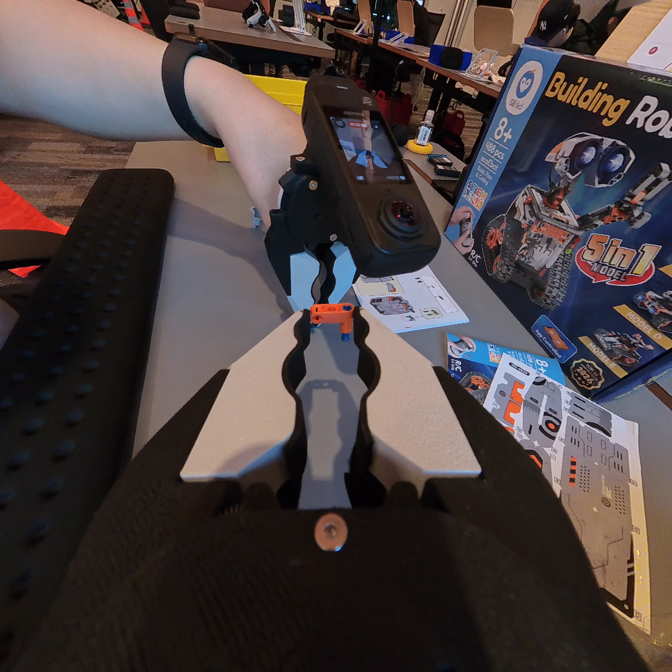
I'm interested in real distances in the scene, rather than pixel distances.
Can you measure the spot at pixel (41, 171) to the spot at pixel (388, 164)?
Approx. 269.1 centimeters.
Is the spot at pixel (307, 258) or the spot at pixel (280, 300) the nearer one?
The spot at pixel (307, 258).
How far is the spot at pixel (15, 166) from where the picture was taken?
Approx. 178.8 centimeters.
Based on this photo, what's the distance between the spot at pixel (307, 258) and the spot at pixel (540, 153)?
Approx. 28.6 centimeters.
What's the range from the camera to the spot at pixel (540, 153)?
Approx. 30.0 centimeters.
